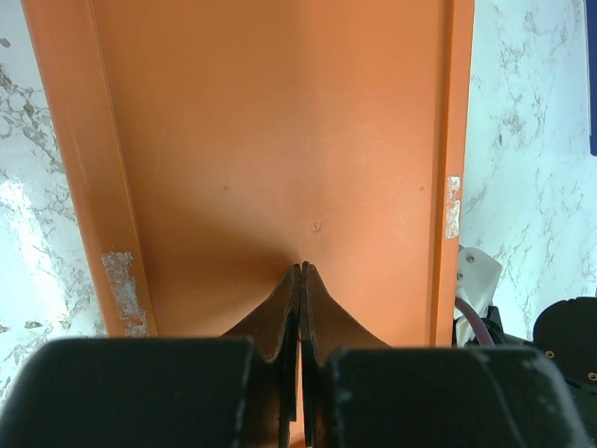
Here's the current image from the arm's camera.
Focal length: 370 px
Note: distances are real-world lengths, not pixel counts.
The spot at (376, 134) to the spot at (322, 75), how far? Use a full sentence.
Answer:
The spot at (376, 134) and the spot at (322, 75) sit about 3.4 cm from each other.
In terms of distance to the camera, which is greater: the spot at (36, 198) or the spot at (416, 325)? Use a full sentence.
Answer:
When the spot at (36, 198) and the spot at (416, 325) are compared by camera distance, the farther is the spot at (36, 198).
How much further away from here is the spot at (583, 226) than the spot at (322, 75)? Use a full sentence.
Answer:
How much farther the spot at (583, 226) is than the spot at (322, 75) from the camera: 40.4 cm.
